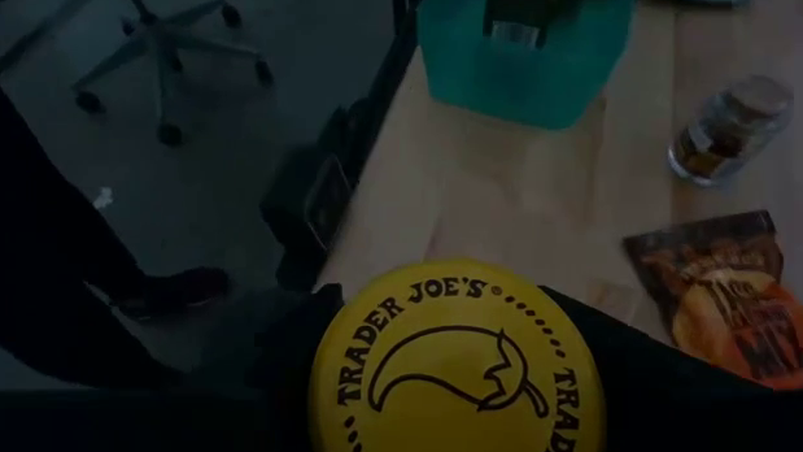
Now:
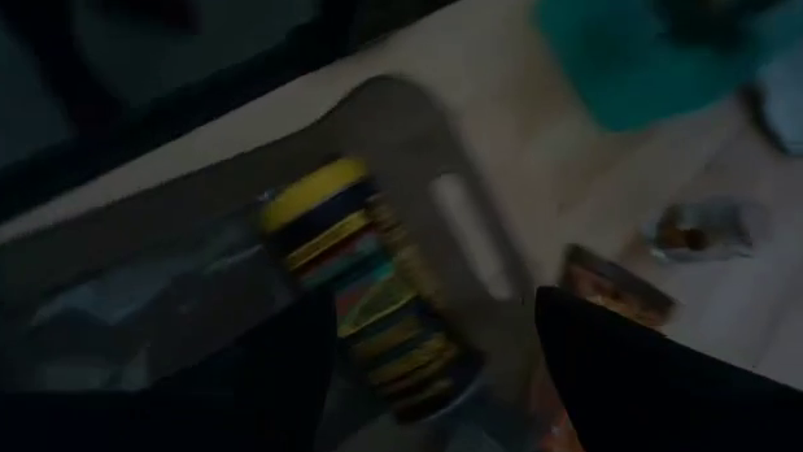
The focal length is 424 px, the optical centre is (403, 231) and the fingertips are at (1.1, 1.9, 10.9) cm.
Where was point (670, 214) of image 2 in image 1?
[686, 144]
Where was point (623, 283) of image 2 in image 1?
[705, 236]
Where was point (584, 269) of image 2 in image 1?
[654, 253]
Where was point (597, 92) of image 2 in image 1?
[524, 111]
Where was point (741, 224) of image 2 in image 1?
[749, 107]
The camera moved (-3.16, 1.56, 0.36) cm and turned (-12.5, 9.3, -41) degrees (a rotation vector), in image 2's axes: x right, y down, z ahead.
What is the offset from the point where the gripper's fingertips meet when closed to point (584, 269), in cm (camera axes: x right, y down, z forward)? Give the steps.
In image 1: (654, 253)
Lens distortion: small
With the camera's turn undone = (654, 253) rotated by (12.5, -9.3, 41) degrees = (531, 292)
Disparity in x = 531 - 584 = -53 px
Pixels from centre = 531 - 403 = 128 px
Depth = (focal length · move right - pixels from centre · move ahead) / disparity = (424 · (-3.16) - 128 · 0.36) / (-53) = (-1339.84 - 46.08) / (-53) = -1385.92 / (-53) = 26.1 cm
Right of the camera = (x - centre x) · depth / focal length = (584 - 403) · 26.1 / 424 = 11.1 cm
Down from the camera = (y - centre y) · depth / focal length = (269 - 231) · 26.1 / 424 = 2.3 cm
From the fingertips = (right, down, depth) - fingertips = (11.1, 2.3, 26.1) - (1.1, 1.9, 10.9) = (10.0, 0.4, 15.2) cm
Between the fingers? no
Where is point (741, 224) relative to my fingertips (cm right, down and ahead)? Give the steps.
In image 1: (749, 107)
Lens distortion: small
With the camera's turn undone = (749, 107) rotated by (12.5, -9.3, 41) degrees = (683, 249)
Disparity in x = 683 - 741 = -58 px
Pixels from centre = 683 - 403 = 280 px
Depth = (focal length · move right - pixels from centre · move ahead) / disparity = (424 · (-3.16) - 280 · 0.36) / (-58) = (-1339.84 - 100.8) / (-58) = -1440.64 / (-58) = 24.8 cm
Right of the camera ≈ 20.0 cm
Down from the camera ≈ -0.4 cm
From the fingertips = (right, down, depth) - fingertips = (20.0, -0.4, 24.8) - (1.1, 1.9, 10.9) = (18.9, -2.3, 13.9) cm
Between the fingers? no
